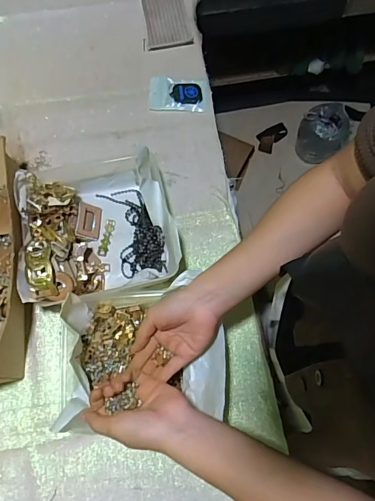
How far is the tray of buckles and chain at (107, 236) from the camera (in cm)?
57.4
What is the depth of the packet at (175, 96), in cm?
68.6
